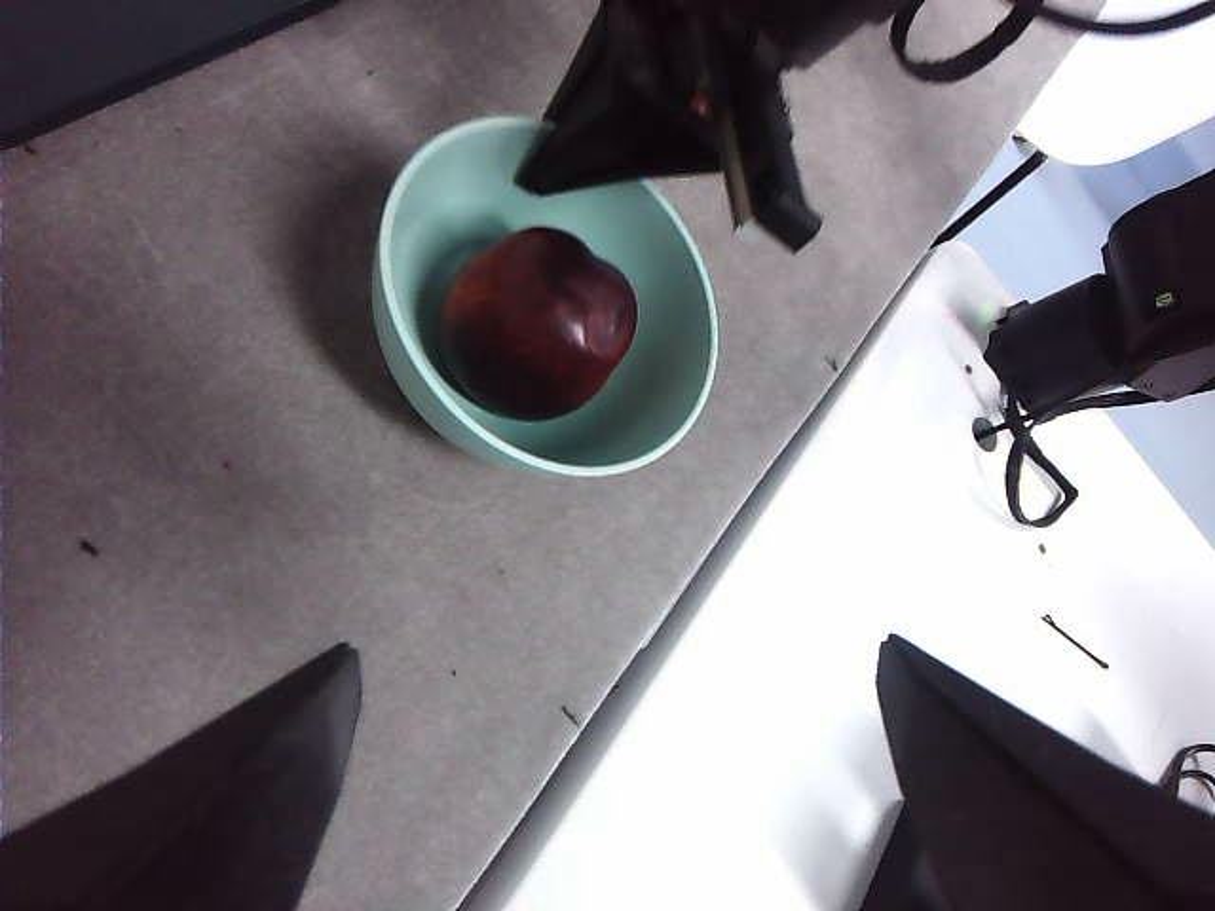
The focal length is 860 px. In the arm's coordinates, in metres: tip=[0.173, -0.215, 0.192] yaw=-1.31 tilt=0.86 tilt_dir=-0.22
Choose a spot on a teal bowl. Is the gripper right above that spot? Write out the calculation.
Teal bowl: pixel (458, 200)
Where the gripper would land: (358, 738)
Error right in the picture: about 0.007 m
Error up in the picture: about 0.179 m
Picture right, in the arm's axes = (cos(yaw), sin(yaw)) = (cos(-1.31), sin(-1.31)) = (0.258, -0.966)
Picture up, in the arm's axes = (-sin(yaw), cos(yaw)) = (0.966, 0.258)
Move = error right * picture right + error up * picture up = 0.007 * (0.258, -0.966) + 0.179 * (0.966, 0.258) = (0.175, 0.039) m
Goal = tip + move = (0.173, -0.215) + (0.175, 0.039) = (0.348, -0.176) m
Length of the move = sqrt(0.175^2 + 0.039^2) = 0.179 m
Lined up (within 0.02 m)? 0.179 >= 0.02, so no
